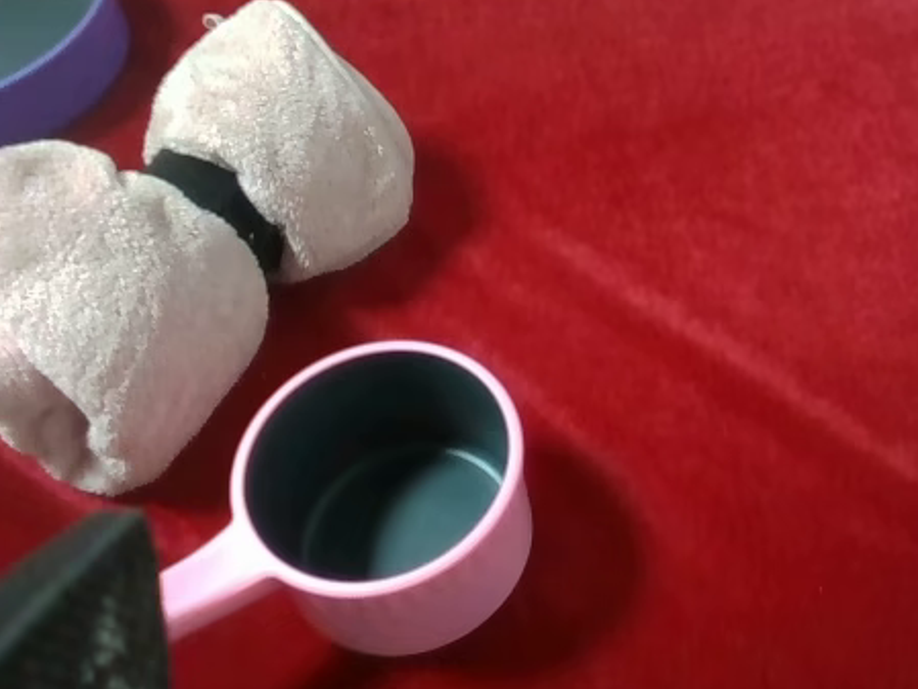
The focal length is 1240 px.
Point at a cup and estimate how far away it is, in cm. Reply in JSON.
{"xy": [377, 483], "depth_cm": 42.0}
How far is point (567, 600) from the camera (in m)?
0.39
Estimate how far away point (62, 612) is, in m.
0.09
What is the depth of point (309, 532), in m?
0.41
